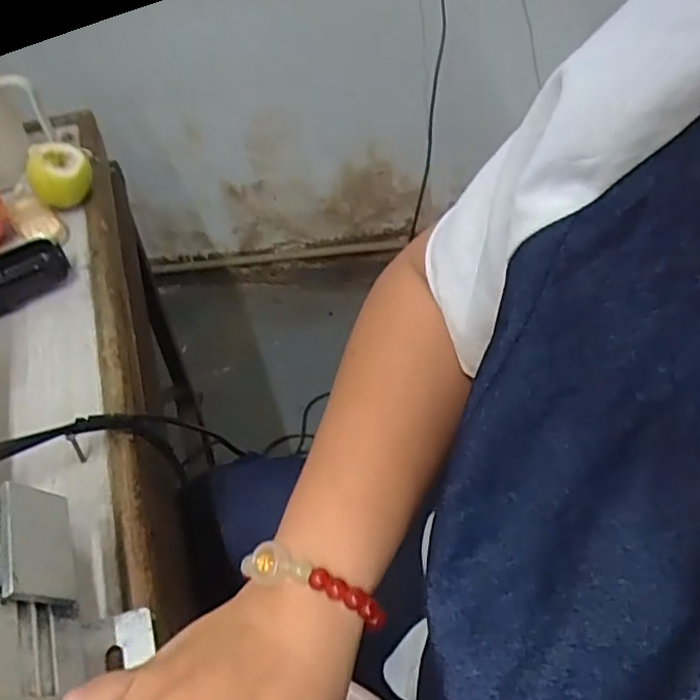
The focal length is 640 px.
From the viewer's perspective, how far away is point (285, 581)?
0.919 feet

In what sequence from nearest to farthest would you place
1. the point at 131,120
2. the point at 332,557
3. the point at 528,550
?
the point at 528,550, the point at 332,557, the point at 131,120

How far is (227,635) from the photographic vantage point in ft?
0.859

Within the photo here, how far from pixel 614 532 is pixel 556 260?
3.49 inches

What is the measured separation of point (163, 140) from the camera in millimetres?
1262

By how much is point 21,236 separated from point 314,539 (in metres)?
0.460

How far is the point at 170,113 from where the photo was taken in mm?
1192

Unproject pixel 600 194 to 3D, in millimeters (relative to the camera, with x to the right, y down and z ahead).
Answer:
(82, -51, 207)

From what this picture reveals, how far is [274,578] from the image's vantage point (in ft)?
0.925

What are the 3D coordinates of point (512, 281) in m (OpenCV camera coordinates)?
(0.058, -0.024, 0.228)

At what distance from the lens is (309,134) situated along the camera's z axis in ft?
3.995

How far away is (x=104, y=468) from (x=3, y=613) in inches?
5.95

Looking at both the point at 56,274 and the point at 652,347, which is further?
the point at 56,274

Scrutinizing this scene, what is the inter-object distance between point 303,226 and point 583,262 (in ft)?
4.076

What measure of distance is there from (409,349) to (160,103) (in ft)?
3.342

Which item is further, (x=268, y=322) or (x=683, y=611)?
(x=268, y=322)

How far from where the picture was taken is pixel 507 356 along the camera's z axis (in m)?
0.221

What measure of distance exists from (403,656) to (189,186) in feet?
3.672

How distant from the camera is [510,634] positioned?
220 mm

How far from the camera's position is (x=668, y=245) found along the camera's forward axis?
0.639 ft

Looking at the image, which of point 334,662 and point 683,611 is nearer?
point 683,611

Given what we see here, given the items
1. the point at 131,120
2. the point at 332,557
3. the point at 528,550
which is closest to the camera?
the point at 528,550

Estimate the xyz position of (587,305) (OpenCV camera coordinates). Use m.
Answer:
(0.079, -0.015, 0.211)
